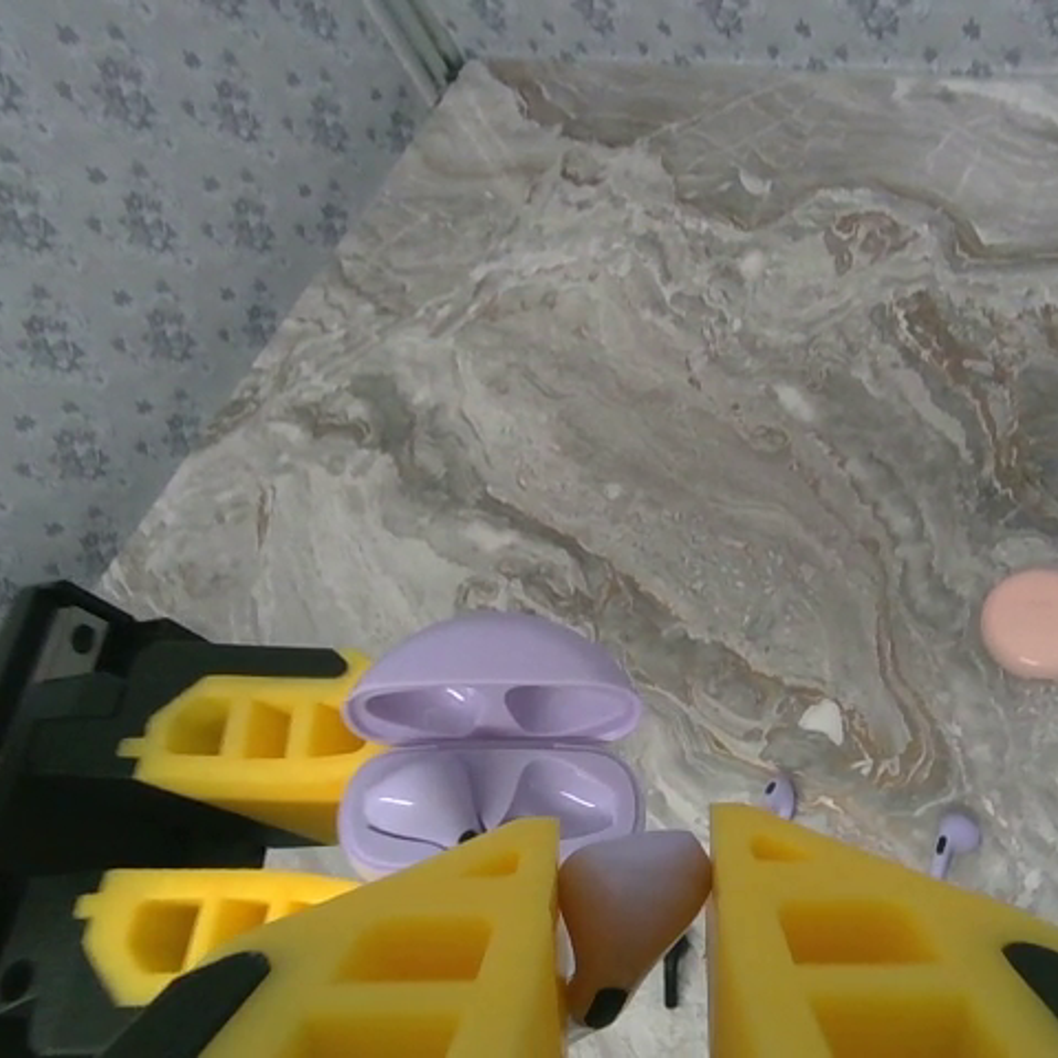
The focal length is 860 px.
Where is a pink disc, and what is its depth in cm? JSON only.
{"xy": [1041, 622], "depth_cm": 36.5}
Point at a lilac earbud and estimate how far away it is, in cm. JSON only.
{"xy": [957, 838], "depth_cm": 35.1}
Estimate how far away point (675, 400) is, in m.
0.513
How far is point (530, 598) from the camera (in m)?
0.489
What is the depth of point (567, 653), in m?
0.136
